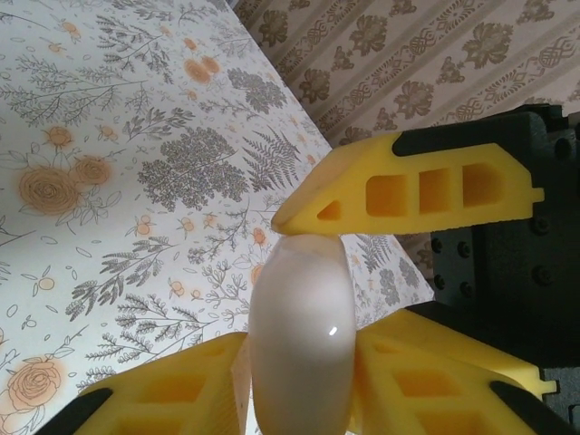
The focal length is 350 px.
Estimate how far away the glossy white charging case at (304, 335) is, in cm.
7.9
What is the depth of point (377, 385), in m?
0.065
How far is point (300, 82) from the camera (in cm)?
71.7
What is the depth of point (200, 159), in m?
0.414
